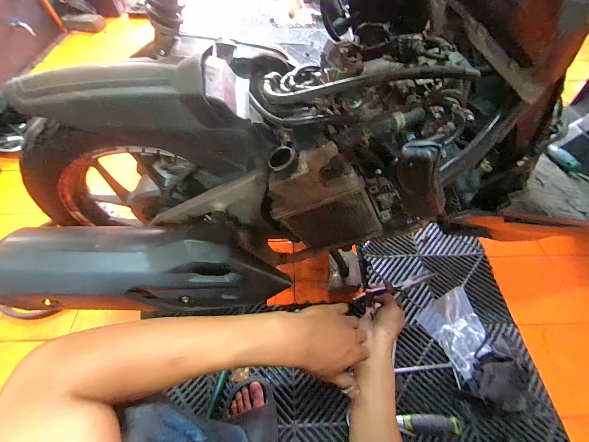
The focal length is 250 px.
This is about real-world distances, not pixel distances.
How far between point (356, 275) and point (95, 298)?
0.562m

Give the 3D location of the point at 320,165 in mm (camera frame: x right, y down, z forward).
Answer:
(35, -75, 343)

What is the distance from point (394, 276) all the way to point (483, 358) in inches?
10.87

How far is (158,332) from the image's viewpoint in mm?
261

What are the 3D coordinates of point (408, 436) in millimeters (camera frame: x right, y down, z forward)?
(250, 475, 561)

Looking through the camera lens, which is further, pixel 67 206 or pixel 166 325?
pixel 67 206

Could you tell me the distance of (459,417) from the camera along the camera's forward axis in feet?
1.922

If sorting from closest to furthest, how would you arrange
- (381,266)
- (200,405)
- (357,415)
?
(357,415) → (200,405) → (381,266)

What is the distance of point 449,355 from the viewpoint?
2.085ft

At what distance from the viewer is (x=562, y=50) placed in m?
0.198

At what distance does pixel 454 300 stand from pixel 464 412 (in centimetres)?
24.8

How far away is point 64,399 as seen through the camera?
204mm

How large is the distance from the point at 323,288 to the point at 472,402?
430mm

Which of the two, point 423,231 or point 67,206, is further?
point 423,231

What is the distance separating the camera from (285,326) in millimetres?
290

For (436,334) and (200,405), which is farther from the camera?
(436,334)

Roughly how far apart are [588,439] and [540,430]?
222 millimetres

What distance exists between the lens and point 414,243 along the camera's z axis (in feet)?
2.747

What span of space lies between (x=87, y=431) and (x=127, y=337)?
75 mm

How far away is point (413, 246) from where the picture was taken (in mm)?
830

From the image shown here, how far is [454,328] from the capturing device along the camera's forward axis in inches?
24.90

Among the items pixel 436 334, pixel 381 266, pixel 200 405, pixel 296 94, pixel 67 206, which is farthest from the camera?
pixel 381 266

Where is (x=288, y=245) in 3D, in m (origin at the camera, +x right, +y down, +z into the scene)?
(-0.020, 0.077, 0.797)
